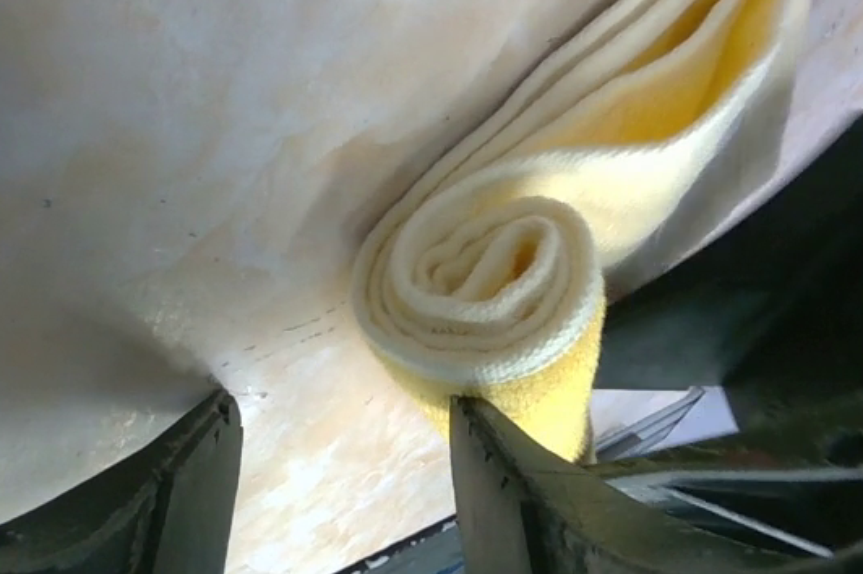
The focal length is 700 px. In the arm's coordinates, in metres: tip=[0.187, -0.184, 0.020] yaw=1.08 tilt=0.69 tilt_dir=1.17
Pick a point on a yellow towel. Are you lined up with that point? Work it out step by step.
Yellow towel: at (560, 184)
Where the gripper would land, going straight down: (294, 359)
Offset right in the picture ≈ 0.056 m
Offset up in the picture ≈ 0.035 m
Picture right, in the arm's axes = (cos(yaw), sin(yaw)) = (cos(1.08), sin(1.08)) = (0.471, 0.882)
Picture up, in the arm's axes = (-sin(yaw), cos(yaw)) = (-0.882, 0.471)
Move = offset right × picture right + offset up × picture up = 0.056 × (0.471, 0.882) + 0.035 × (-0.882, 0.471) = (-0.004, 0.066) m
Target = tip + move = (0.187, -0.184) + (-0.004, 0.066) = (0.183, -0.118) m
Distance to move = √((-0.004)² + 0.066²) = 0.066 m
Lined up (within 0.02 m)? 0.066 ≥ 0.02, so no
